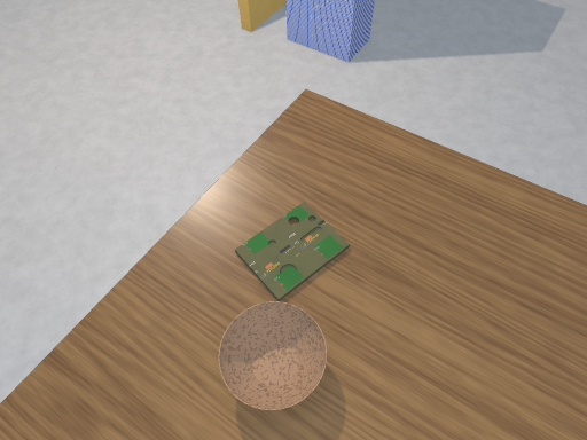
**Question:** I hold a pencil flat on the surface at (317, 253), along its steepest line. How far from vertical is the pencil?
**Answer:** 90°

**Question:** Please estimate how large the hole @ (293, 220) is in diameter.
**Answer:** 1.8 cm

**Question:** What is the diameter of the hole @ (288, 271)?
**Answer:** 2.6 cm

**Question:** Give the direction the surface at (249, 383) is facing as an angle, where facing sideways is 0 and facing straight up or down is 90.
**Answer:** 46°

